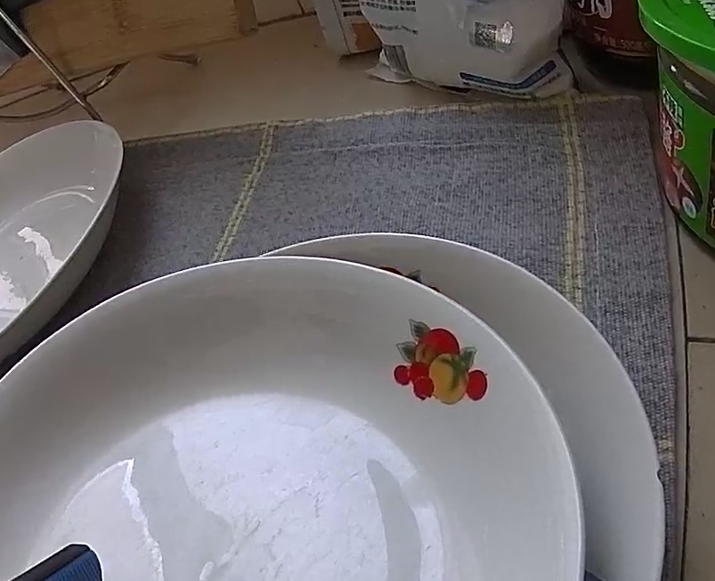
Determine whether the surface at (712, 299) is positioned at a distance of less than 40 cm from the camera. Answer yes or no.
yes
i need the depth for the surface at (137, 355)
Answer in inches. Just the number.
7.2
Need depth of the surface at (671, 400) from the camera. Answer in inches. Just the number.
6.9
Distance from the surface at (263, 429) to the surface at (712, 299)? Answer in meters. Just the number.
0.147
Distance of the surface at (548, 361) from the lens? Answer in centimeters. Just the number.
16.0
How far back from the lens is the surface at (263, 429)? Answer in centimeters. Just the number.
17.3
